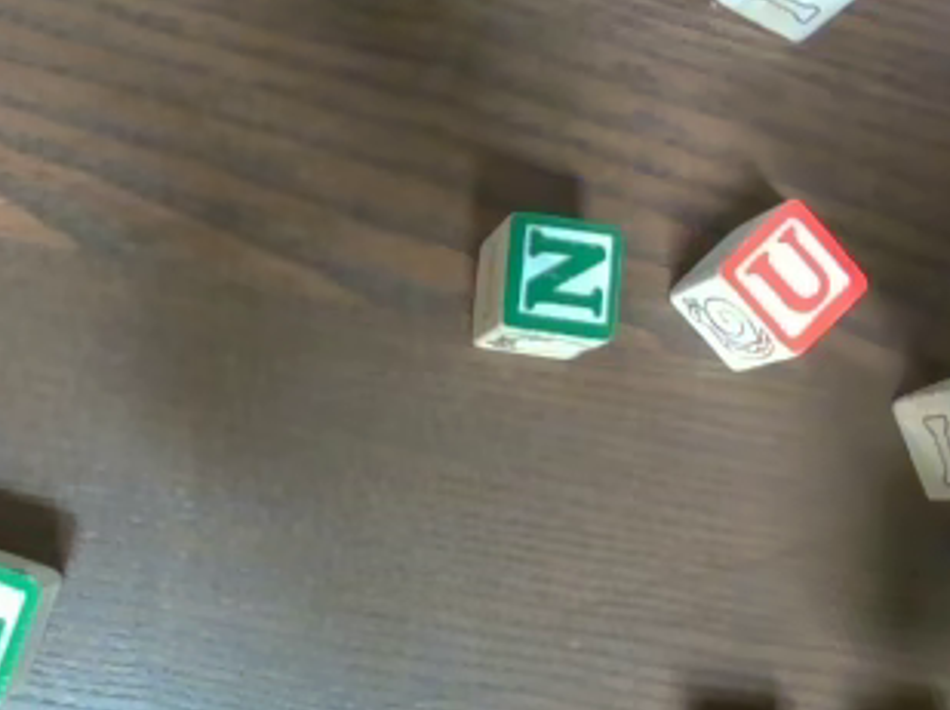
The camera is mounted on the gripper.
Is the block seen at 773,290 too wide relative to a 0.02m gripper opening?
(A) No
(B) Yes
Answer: (B)
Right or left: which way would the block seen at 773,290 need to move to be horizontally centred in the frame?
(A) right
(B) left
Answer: (B)
